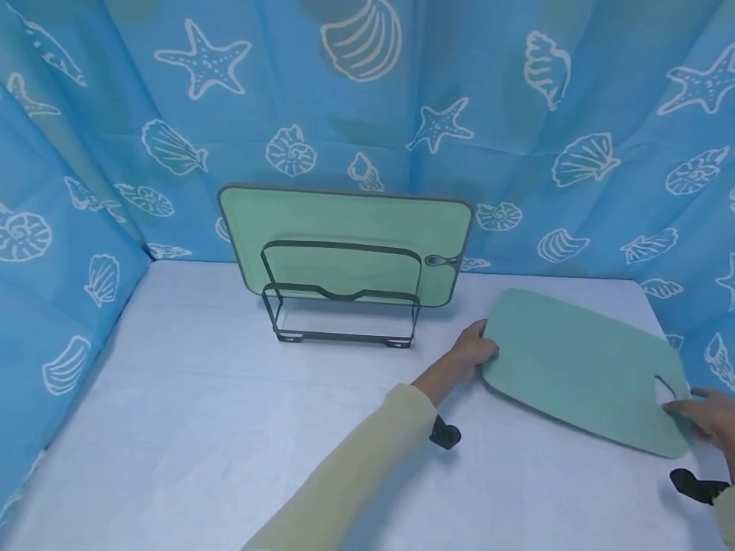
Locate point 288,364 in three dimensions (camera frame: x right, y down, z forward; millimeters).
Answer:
(-132, 166, 647)

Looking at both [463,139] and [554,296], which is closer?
[463,139]

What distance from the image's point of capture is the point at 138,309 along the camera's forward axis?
0.702 metres

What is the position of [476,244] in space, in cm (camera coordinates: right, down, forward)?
(20.8, -6.4, 71.1)

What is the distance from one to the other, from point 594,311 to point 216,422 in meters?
0.667

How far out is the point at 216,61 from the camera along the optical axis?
0.453m

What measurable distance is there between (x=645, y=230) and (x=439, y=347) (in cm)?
43.4

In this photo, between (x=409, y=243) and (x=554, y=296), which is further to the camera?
(x=554, y=296)

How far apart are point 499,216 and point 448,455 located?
428mm

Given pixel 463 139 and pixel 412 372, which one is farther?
pixel 412 372

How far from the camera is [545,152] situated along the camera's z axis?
53.3cm

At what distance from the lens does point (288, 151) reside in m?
0.561

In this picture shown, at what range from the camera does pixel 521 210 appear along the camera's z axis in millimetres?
631

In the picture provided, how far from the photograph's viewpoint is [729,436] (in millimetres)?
454

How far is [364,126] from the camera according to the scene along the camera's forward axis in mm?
518

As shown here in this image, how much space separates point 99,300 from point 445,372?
55.4 centimetres

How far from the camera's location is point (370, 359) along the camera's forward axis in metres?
0.646

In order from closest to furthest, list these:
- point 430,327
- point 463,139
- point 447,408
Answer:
point 463,139 → point 447,408 → point 430,327

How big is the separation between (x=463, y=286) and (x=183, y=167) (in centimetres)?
52.7

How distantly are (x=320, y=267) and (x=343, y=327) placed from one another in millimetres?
125

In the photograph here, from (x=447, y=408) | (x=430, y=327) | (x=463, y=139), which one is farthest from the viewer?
(x=430, y=327)

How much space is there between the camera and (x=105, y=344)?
2.163 ft

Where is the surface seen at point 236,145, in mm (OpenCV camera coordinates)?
(-186, -206, 552)
